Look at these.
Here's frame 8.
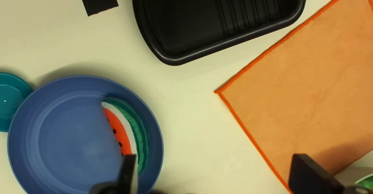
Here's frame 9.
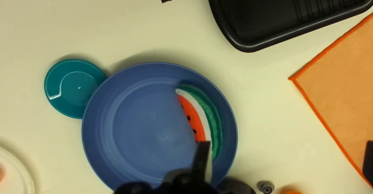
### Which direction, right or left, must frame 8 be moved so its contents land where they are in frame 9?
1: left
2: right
2

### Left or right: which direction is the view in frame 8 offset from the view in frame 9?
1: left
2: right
2

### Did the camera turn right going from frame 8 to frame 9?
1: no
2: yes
1

